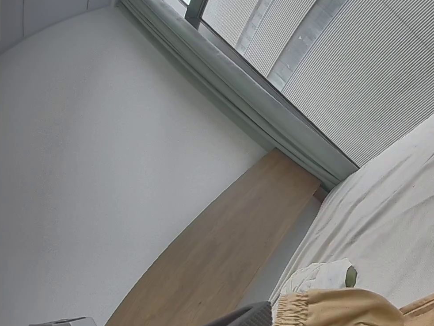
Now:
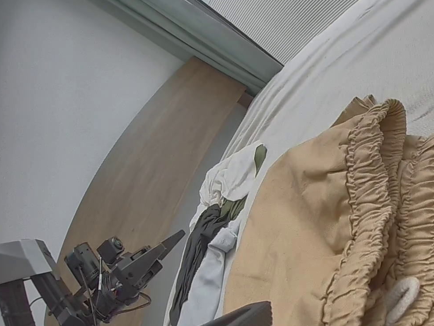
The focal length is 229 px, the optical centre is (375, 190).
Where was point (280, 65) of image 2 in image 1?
[355, 166]
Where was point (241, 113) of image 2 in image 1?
[315, 206]
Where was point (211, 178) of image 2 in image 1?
[296, 285]
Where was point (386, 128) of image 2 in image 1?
out of view
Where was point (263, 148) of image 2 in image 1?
[353, 271]
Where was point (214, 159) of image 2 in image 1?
[289, 252]
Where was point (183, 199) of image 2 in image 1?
[253, 284]
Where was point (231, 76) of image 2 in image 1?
[308, 170]
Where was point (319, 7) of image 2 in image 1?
[393, 117]
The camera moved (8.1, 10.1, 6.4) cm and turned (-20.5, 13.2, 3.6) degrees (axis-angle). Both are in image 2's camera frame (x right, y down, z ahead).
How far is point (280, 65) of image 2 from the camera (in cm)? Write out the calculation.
Same point in image 1: (355, 166)
Lens distortion: too large to triangulate
Estimated depth ~ 114.6 cm
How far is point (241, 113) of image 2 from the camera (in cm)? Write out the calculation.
Same point in image 1: (315, 206)
Lens distortion: too large to triangulate
Estimated depth ~ 120.1 cm
